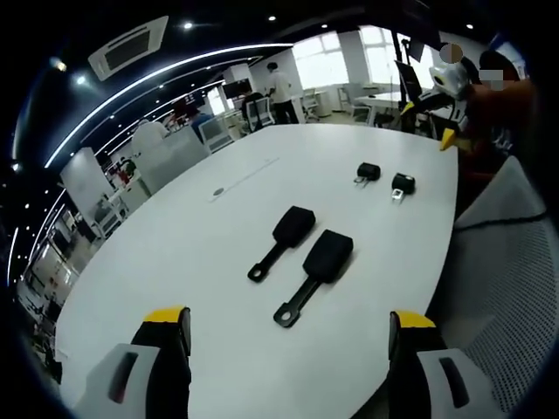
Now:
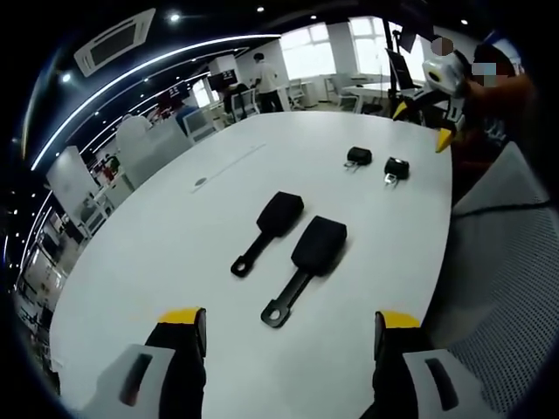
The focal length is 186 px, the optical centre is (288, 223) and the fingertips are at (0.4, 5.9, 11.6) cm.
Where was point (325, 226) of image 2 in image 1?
[333, 239]
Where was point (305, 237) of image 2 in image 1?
[315, 249]
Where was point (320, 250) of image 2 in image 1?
[328, 260]
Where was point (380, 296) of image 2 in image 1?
[382, 302]
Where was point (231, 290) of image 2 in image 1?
[247, 293]
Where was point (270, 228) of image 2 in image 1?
[284, 239]
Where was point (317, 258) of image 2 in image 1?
[326, 267]
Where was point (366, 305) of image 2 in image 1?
[371, 310]
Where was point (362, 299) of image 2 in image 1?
[368, 305]
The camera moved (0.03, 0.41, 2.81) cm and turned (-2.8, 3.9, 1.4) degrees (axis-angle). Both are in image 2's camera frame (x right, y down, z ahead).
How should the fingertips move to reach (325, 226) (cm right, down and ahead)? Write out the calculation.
In image 1: (333, 239)
Lens distortion: small
Without the rotation = (333, 239) rotated by (2.8, -3.9, -1.4) degrees = (320, 229)
Shift in x = 320 - 325 = -5 px, too small to triangulate
Depth by eye ≈ 24.2 cm
Right of the camera = (x - centre x) * depth / focal length = (325 - 288) * 24.2 / 186 = 4.8 cm
Down from the camera = (y - centre y) * depth / focal length = (226 - 223) * 24.2 / 186 = 0.4 cm
From the fingertips = (right, down, depth) - fingertips = (4.8, 0.4, 24.2) - (0.4, 5.9, 11.6) = (4.4, -5.5, 12.6) cm
Would closing now pinch that exact spot? no
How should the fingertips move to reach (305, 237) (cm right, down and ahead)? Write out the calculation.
In image 1: (315, 249)
Lens distortion: small
Without the rotation = (315, 249) rotated by (2.8, -3.9, -1.4) degrees = (303, 239)
Shift in x = 303 - 305 = -2 px, too small to triangulate
Depth by eye ≈ 24.0 cm
Right of the camera = (x - centre x) * depth / focal length = (305 - 288) * 24.0 / 186 = 2.2 cm
Down from the camera = (y - centre y) * depth / focal length = (237 - 223) * 24.0 / 186 = 1.8 cm
From the fingertips = (right, down, depth) - fingertips = (2.2, 1.8, 24.0) - (0.4, 5.9, 11.6) = (1.8, -4.1, 12.4) cm
Would closing now pinch that exact spot? no
